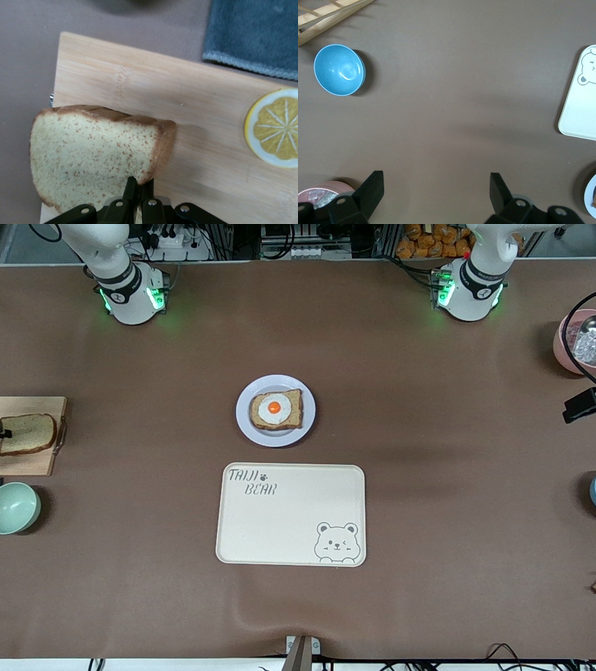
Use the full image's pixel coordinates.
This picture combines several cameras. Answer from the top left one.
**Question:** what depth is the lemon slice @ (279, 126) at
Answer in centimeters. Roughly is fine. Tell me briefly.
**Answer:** Relative to the camera, the lemon slice @ (279, 126) sits at a depth of 14 centimeters.

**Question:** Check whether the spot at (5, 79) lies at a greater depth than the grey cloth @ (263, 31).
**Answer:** yes

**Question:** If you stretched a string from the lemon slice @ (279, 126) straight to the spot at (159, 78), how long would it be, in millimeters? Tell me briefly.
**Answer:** Measured point to point, the lemon slice @ (279, 126) and the spot at (159, 78) are 98 millimeters apart.

